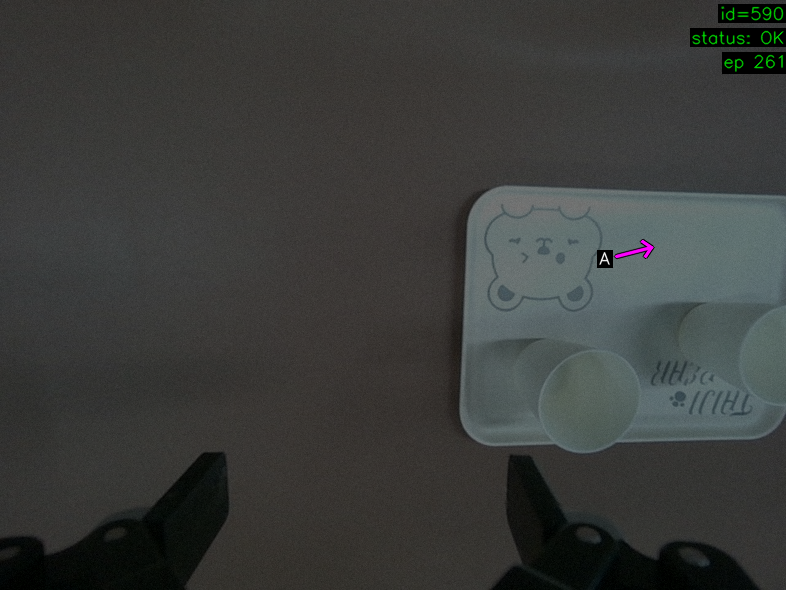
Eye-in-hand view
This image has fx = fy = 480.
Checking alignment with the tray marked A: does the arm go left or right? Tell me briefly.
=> Should be right.
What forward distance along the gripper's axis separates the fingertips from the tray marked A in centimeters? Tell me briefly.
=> Something like 25.8 centimetres.
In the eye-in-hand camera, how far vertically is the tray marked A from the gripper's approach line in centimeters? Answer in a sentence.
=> Go 8.6 centimetres up.
